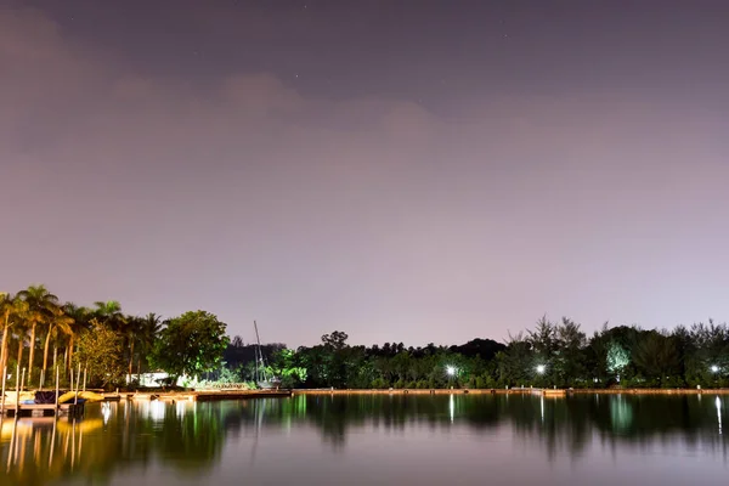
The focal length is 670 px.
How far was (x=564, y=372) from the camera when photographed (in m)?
77.1

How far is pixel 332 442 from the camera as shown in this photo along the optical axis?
2558 cm

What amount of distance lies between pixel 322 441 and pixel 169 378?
4595 cm

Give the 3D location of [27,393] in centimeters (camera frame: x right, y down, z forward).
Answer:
(-2114, 941, 4194)

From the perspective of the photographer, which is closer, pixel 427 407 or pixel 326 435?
pixel 326 435

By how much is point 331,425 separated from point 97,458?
14580mm

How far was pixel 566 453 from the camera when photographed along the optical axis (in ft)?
72.3

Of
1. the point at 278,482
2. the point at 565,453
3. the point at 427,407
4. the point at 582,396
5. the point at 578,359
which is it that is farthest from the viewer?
the point at 578,359

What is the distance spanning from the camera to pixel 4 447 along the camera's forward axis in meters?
22.3

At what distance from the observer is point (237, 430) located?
29562 millimetres

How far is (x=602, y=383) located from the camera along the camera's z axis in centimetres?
7625

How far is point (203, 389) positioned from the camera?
66.2 m

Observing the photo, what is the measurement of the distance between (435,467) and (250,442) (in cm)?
854

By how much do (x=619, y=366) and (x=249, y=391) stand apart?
41897mm

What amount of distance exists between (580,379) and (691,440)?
5508cm

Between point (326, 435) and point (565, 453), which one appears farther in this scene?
point (326, 435)

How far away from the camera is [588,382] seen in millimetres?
77125

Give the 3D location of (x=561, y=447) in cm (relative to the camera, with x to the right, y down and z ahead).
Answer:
(697, 723, 2362)

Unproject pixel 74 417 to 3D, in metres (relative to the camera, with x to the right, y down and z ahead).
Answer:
(-15.52, 9.34, 35.81)

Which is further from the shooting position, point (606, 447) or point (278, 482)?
point (606, 447)

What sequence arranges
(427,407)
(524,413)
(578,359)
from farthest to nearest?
1. (578,359)
2. (427,407)
3. (524,413)

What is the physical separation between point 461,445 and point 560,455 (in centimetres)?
390

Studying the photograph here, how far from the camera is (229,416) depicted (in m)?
38.5
